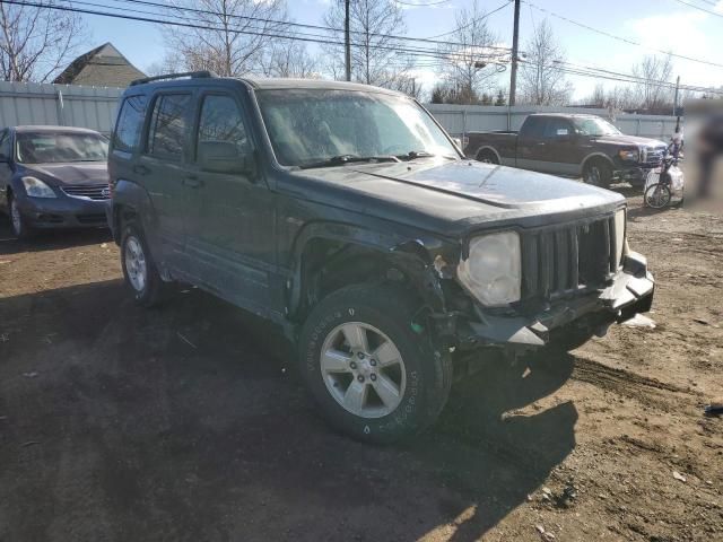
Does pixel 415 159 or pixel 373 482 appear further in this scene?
pixel 415 159

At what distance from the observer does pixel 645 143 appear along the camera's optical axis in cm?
1404

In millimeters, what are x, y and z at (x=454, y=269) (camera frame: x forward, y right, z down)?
(2816, 457, -8)

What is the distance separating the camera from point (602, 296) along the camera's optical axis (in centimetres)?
328

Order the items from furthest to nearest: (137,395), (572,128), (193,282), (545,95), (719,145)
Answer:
(545,95) > (572,128) > (193,282) > (137,395) > (719,145)

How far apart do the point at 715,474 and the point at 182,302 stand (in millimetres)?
4765

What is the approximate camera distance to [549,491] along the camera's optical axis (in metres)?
2.83

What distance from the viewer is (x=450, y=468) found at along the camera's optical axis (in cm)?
303

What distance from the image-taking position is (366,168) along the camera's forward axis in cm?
381

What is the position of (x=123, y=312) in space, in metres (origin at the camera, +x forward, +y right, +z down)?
(5.70, -2.36, 0.41)

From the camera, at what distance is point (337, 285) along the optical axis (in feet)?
11.9

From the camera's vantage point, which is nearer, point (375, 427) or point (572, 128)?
point (375, 427)

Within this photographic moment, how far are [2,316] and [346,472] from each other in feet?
14.4

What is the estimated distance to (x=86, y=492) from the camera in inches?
114

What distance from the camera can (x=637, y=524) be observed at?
2.59 meters

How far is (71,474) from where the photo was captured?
120 inches

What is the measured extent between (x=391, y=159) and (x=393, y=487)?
2.25 m

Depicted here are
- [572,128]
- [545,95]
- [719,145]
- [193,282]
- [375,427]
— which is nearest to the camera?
[719,145]

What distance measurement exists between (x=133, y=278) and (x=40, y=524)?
3528 mm

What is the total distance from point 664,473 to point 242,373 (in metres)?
2.79

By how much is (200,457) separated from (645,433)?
2.55m

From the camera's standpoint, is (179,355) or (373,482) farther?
(179,355)

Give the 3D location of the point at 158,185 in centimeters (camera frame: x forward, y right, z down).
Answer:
(493, -174, -73)
